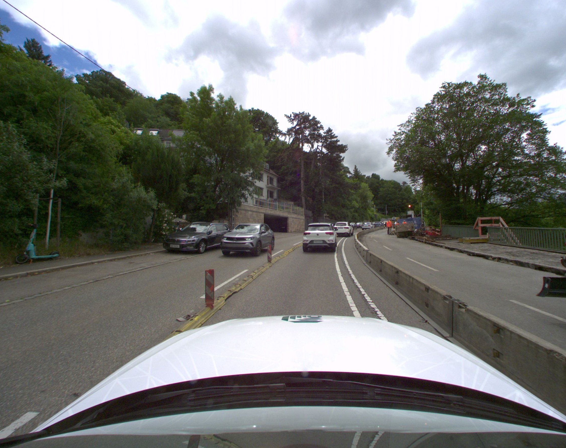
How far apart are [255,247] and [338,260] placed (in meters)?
3.96

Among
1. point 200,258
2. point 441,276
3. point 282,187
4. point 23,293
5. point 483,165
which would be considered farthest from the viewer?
point 282,187

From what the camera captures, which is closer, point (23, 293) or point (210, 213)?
point (23, 293)

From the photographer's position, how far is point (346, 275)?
23.6ft

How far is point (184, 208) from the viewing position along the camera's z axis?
2320 centimetres

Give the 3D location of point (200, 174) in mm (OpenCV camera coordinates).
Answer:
(-7541, -4514, 23407)

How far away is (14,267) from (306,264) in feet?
28.3

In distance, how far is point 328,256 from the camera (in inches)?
437

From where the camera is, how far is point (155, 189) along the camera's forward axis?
13427mm

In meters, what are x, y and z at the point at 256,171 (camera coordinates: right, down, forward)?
(-2.27, -4.66, 22.12)

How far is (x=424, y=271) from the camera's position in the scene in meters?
7.44

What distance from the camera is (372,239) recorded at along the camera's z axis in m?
22.3

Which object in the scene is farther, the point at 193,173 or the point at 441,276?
the point at 193,173

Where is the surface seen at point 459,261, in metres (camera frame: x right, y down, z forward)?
(6.90, 1.46, 9.11)

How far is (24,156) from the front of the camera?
7.16 metres

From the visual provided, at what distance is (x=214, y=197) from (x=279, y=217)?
17.0m

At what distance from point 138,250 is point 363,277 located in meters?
10.7

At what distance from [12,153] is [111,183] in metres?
4.90

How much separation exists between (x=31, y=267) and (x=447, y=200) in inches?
1110

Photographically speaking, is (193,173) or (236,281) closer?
(236,281)

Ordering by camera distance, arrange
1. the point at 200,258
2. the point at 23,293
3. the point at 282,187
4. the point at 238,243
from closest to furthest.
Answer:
1. the point at 23,293
2. the point at 200,258
3. the point at 238,243
4. the point at 282,187

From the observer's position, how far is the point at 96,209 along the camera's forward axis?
1180 cm

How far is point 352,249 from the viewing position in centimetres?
1391
